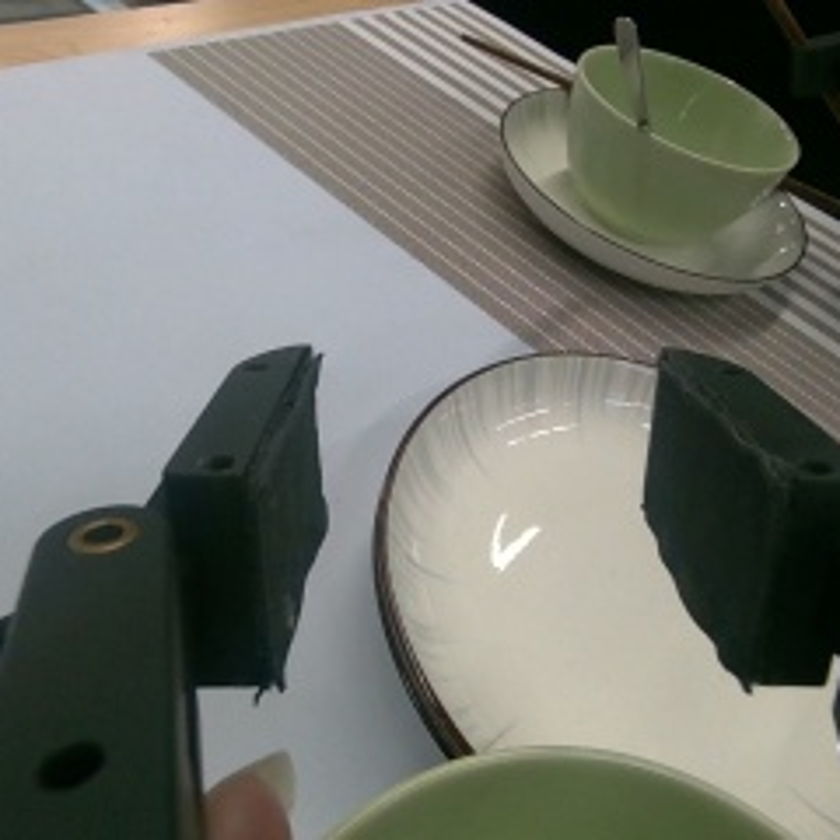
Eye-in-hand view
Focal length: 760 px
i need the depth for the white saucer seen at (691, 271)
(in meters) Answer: about 0.361 m
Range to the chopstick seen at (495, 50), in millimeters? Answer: about 537 mm
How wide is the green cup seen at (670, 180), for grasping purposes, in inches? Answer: about 4.1 in
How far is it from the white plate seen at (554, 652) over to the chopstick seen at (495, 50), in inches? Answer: about 17.9 in
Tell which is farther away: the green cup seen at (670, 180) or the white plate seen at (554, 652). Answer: the green cup
